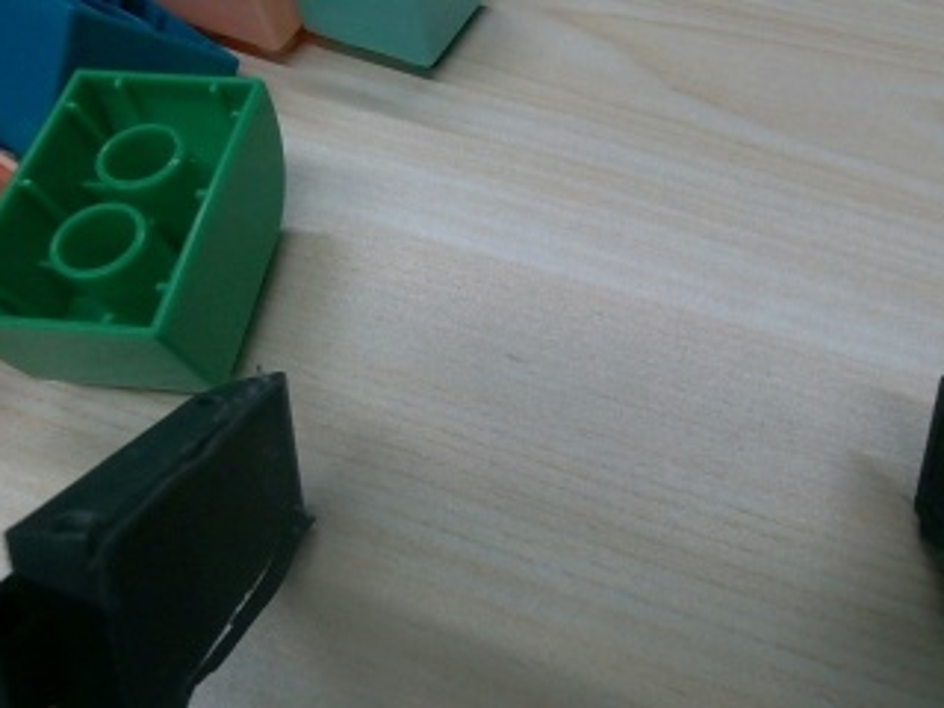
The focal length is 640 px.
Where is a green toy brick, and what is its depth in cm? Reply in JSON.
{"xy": [101, 290], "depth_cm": 9.1}
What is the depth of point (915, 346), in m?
0.11
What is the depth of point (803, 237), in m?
0.12
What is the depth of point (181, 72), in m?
0.12
